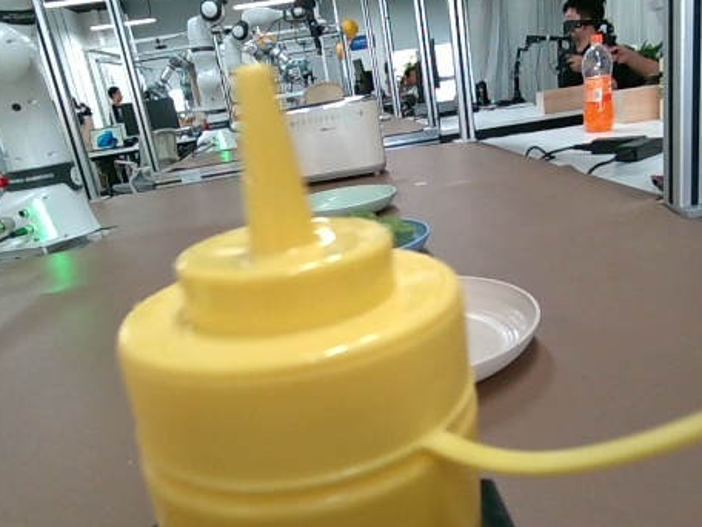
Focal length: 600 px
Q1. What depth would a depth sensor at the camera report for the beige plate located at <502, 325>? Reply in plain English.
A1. The photo places the beige plate located at <502, 325> at a depth of 45.0 centimetres.

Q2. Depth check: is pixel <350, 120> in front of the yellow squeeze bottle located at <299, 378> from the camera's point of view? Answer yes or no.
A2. No

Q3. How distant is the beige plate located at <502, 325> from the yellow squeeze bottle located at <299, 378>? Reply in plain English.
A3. Measured in 3D, the distance from the yellow squeeze bottle located at <299, 378> to the beige plate located at <502, 325> is 39.2 centimetres.

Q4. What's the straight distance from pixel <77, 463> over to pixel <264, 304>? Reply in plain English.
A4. In the real scene, pixel <77, 463> and pixel <264, 304> are separated by 36.2 centimetres, point to point.

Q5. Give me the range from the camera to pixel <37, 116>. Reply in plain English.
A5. In camera coordinates, pixel <37, 116> has a depth of 114.2 centimetres.

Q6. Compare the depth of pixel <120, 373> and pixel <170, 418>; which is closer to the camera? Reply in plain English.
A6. Comparing pixel <120, 373> and pixel <170, 418>, the smaller distance from the camera belongs to pixel <170, 418>.

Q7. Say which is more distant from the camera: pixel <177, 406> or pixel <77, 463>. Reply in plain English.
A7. Depth comparison of pixel <177, 406> and pixel <77, 463>: the farther is pixel <77, 463>.

